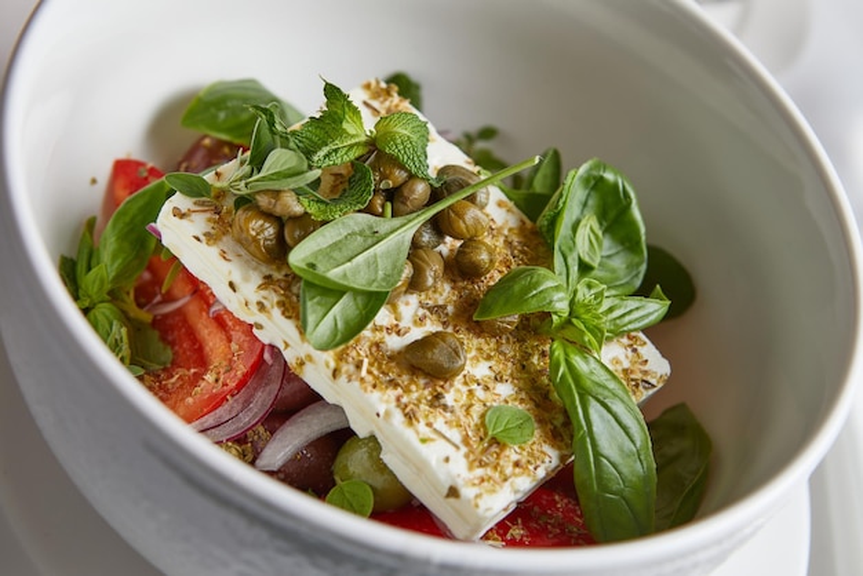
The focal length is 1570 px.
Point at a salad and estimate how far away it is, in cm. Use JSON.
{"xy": [401, 317], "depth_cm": 31.4}
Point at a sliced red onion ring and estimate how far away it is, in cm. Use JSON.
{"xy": [246, 404], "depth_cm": 32.6}
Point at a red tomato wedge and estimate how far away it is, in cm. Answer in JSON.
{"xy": [188, 324], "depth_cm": 34.0}
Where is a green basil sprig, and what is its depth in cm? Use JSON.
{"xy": [582, 331], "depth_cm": 32.0}
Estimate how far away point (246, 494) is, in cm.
25.1
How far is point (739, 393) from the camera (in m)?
0.349
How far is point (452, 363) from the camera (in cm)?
30.6
